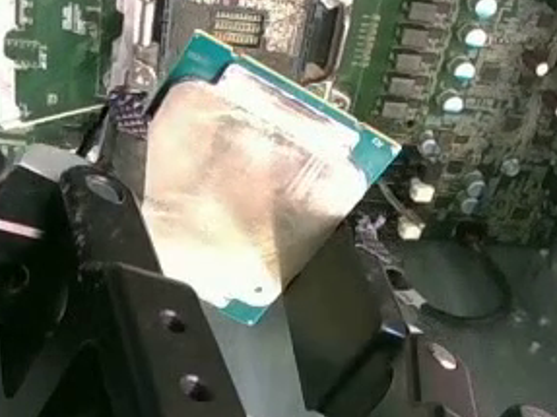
Could you work out the distance between the point at (14, 204) and the point at (163, 156)? In centimetres, please.
Answer: Roughly 4.0 centimetres.
Measure the straight-line distance from the point at (119, 373) to the point at (495, 152). In centimetres, please.
Answer: Roughly 29.5 centimetres.
In this picture, how far from the camera is the point at (163, 156)? In centimetres, please.
Answer: Roughly 14.1 centimetres.
Of the point at (412, 357) and the point at (119, 373), which has the smaller depth?
Answer: The point at (119, 373).
Depth-wise, which is further back, the point at (165, 30) or the point at (495, 152)?
Answer: The point at (495, 152).
What's the camera depth reading for the point at (474, 381)? In centimetres, please.
Answer: Roughly 30.2 centimetres.
Tell me the distance from the viewpoint to the point at (14, 204). In centimetres, please.
Answer: Roughly 10.6 centimetres.
how far between the point at (474, 381) and the point at (412, 357)
In centimetres, please.
Answer: Roughly 19.5 centimetres.
